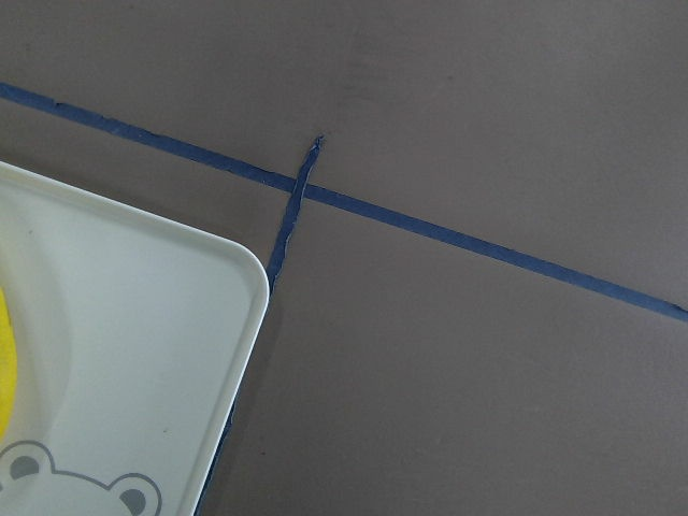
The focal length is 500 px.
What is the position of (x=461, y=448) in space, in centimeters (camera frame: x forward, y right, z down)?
(34.2, 8.0, 12.9)

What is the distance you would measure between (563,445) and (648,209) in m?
0.185

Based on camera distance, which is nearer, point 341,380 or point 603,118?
point 341,380

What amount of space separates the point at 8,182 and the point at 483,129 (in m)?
0.319

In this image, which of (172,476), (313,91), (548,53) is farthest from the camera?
(548,53)

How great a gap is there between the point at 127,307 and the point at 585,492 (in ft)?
1.105

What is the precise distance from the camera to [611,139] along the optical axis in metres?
0.372

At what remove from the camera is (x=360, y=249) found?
34.3 centimetres

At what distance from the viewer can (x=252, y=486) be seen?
1.060ft

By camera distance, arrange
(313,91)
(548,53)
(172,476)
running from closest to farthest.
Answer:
(172,476), (313,91), (548,53)

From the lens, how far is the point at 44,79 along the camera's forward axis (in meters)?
0.325

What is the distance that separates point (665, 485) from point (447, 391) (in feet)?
0.580

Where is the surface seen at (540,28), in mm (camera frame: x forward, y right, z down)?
(371, 146, -173)

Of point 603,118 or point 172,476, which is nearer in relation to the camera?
point 172,476

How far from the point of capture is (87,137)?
32.6cm

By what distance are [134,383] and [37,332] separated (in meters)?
0.068

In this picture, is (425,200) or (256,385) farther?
(425,200)

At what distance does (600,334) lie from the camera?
36.0cm

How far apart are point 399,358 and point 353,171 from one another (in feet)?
0.435

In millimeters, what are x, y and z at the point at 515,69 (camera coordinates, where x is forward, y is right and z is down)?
(366, 125, -141)

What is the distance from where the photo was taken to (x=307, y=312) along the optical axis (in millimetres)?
336

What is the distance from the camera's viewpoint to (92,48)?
1.084ft

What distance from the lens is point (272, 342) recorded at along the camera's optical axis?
13.04 inches
